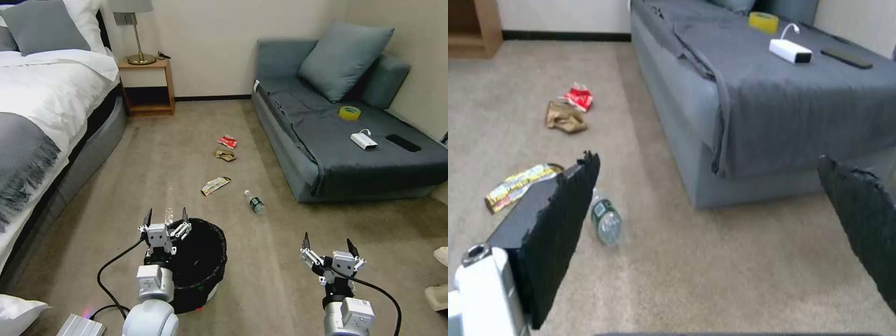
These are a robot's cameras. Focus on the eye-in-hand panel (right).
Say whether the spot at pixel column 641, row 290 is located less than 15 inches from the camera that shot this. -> no
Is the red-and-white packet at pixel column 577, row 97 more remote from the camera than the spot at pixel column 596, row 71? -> no
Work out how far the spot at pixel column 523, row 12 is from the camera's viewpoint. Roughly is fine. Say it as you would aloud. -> sixty-eight inches
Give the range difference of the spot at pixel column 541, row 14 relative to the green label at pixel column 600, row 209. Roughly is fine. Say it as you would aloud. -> forty-four inches
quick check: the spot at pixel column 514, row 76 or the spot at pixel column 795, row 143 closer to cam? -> the spot at pixel column 795, row 143
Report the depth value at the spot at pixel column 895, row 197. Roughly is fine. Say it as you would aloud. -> three inches
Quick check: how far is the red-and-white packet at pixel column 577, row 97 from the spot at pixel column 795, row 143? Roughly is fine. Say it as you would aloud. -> thirty-six inches
